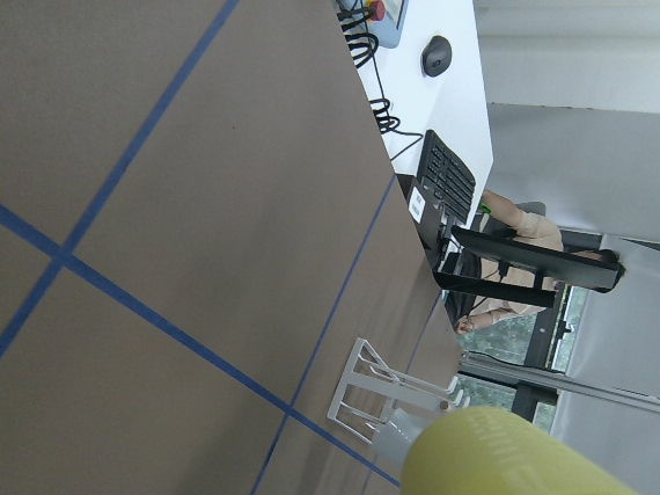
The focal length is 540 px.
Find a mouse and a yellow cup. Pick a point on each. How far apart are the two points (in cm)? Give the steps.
Mouse: pixel (438, 52), depth ~ 111.5 cm
Yellow cup: pixel (492, 487), depth ~ 15.1 cm
Difference across the image ~ 54.1 cm
Depth difference = 111.5 - 15.1 = 96.4 cm
Distance = sqrt(difference across the image**2 + depth difference**2) = sqrt(54.1**2 + 96.4**2) = 110.5 cm
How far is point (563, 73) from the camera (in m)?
2.322
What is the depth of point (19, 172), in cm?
33.3
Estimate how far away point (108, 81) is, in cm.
37.6
